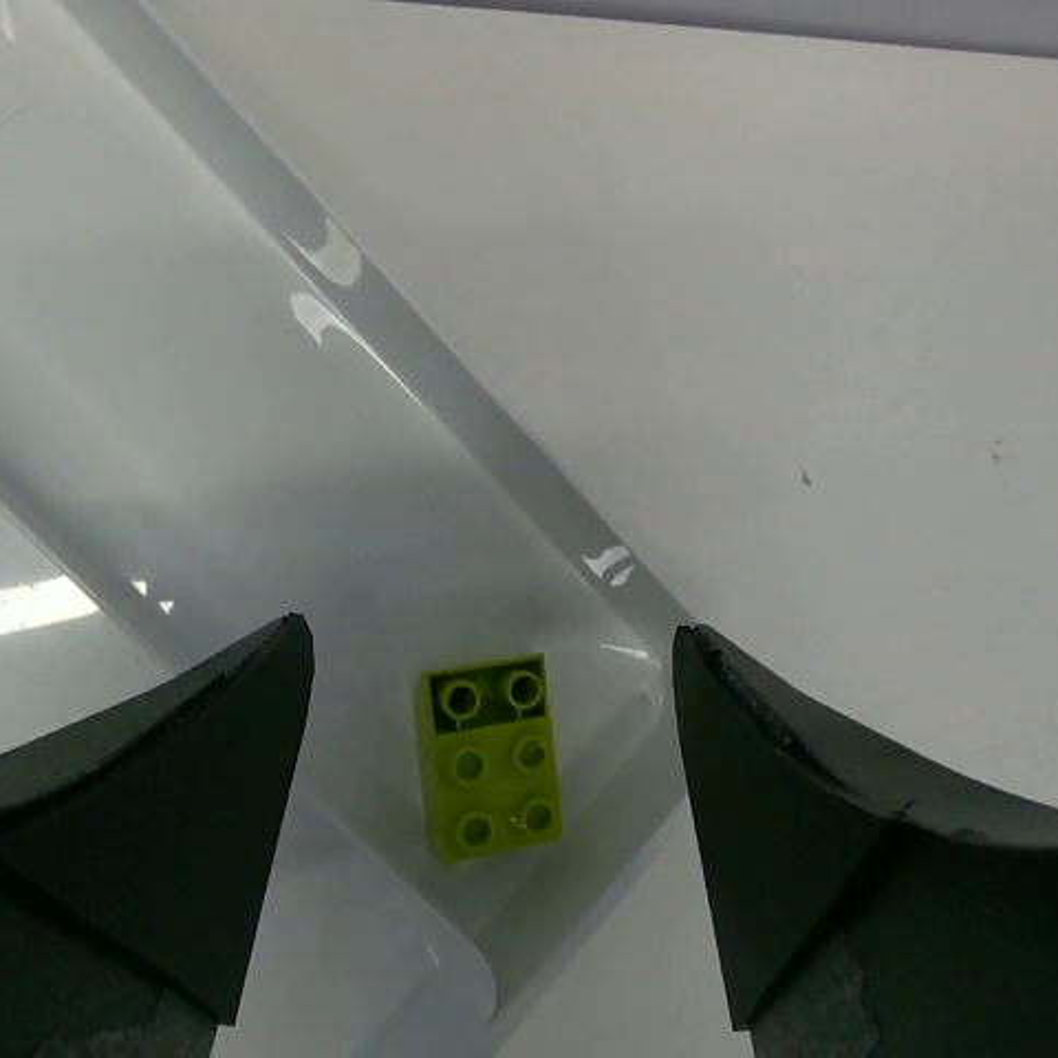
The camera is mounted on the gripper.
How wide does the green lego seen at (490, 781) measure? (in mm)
33

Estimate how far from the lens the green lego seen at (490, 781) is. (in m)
0.213

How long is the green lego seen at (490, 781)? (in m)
0.046

